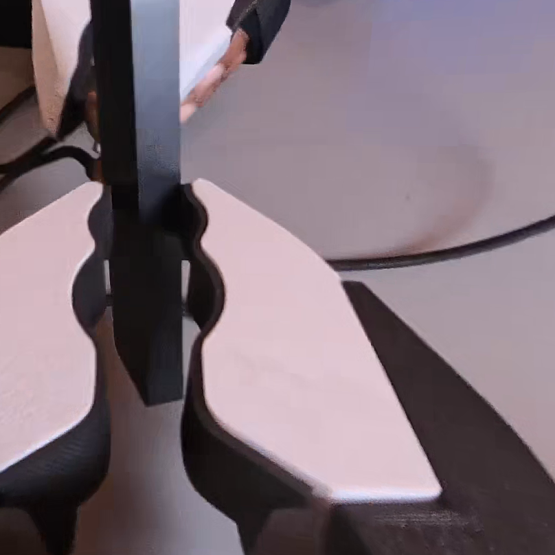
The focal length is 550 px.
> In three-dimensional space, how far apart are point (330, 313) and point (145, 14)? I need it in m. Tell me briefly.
Looks like 0.07 m.
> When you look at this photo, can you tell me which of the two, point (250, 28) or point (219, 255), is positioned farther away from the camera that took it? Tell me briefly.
Point (250, 28).
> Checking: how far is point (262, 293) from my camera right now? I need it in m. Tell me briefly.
Estimated at 0.09 m.
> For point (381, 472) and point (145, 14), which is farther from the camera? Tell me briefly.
Looks like point (145, 14).
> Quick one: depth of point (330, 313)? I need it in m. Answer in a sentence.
I'd say 0.09 m.
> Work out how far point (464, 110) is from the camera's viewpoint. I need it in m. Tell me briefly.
0.25 m from the camera.
